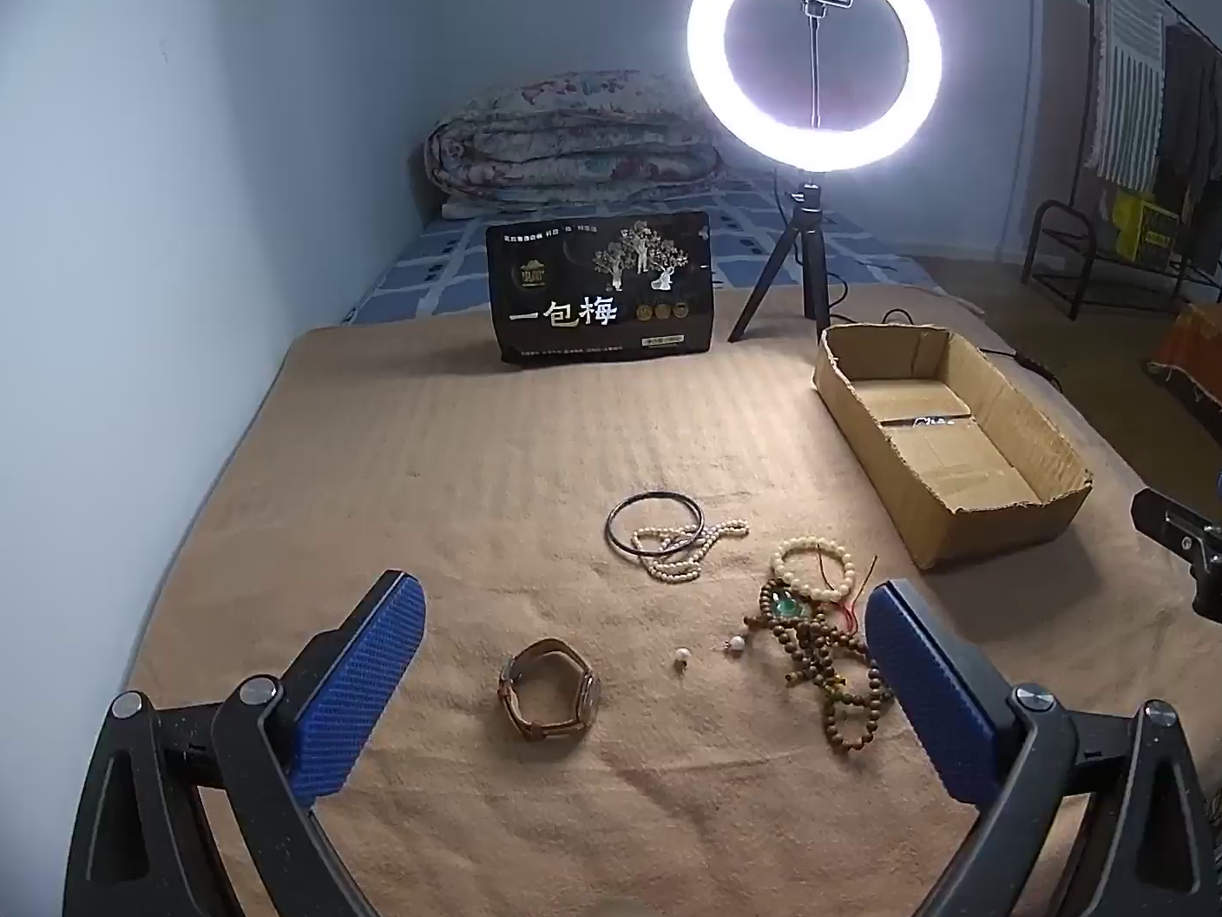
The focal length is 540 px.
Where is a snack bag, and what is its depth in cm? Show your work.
Position in the image: (602, 287)
Endpoints: (490, 295), (712, 280)
Span in pixels = √((712 − 490)² + (295 − 280)²) = 223 px
Actual span ≈ 23.5 cm
Depth = focal length × actual span ÷ span in pixels = 540 × 23.5 ÷ 223 = 56.9 cm
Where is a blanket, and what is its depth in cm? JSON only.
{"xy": [463, 444], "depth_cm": 47.0}
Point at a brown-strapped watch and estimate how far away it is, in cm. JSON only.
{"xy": [550, 689], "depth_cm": 28.6}
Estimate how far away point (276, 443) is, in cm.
47.0
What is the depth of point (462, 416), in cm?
50.2
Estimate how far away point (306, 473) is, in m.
0.43
